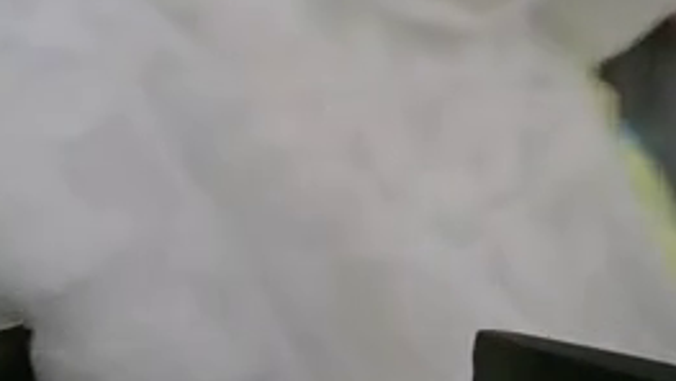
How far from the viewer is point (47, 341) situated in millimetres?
105

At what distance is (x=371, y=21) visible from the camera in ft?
0.614

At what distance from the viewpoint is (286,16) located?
0.583 feet

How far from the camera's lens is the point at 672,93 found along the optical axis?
0.382m

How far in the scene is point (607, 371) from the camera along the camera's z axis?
88 millimetres

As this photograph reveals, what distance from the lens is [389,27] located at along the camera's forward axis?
0.189 meters

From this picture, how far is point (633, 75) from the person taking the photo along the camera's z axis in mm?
384

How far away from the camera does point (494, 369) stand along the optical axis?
0.107 m
